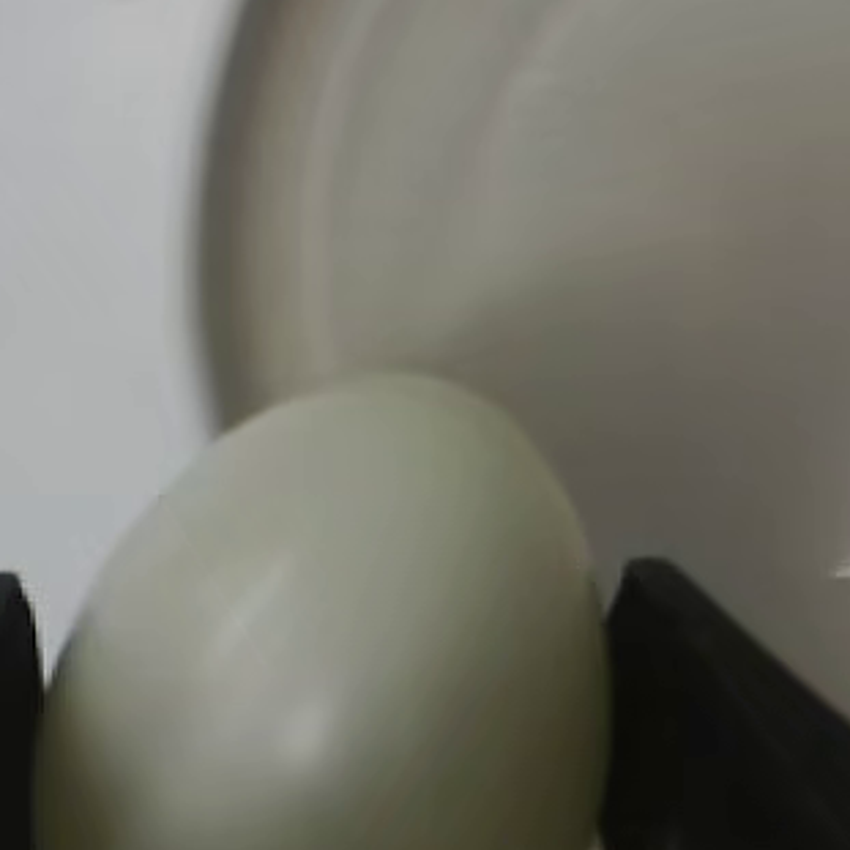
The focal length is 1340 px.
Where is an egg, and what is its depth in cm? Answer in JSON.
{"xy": [326, 722], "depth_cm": 9.9}
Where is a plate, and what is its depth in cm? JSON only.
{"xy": [744, 154], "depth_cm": 18.7}
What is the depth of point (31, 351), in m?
0.227
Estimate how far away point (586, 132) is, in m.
0.191
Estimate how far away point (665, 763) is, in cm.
10.1
